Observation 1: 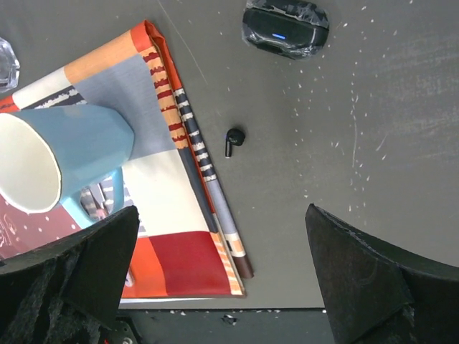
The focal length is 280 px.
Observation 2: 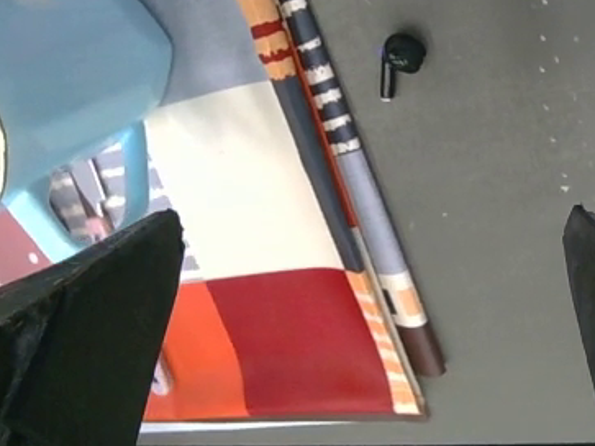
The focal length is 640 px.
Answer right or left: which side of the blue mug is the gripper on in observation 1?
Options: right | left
right
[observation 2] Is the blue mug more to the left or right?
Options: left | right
left
